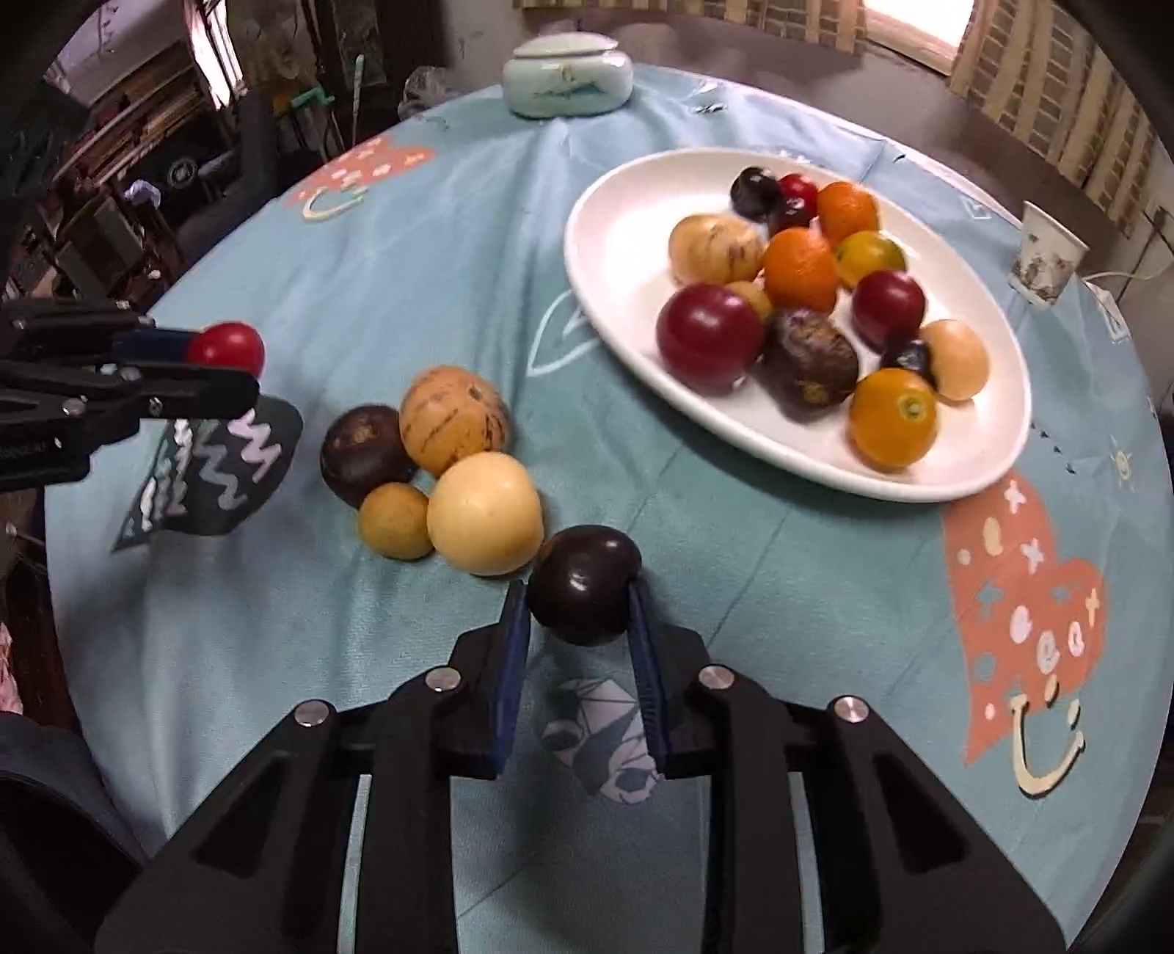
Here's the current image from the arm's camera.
Q1. If a loop walks image rows from top to bottom, which of the red fruit at <228, 347> or the dark purple plum at <585, 572> does it hit last?
A1. the dark purple plum

Q2. If this image were projected onto a thin screen and watched from behind the screen, would the red fruit at <228, 347> appear to the right or left of the dark purple plum at <585, 572>?
A2. right

Q3. In a mirror-image copy of this photo, is the dark purple plum at <585, 572> to the left or right of the red fruit at <228, 347>?
A3. left

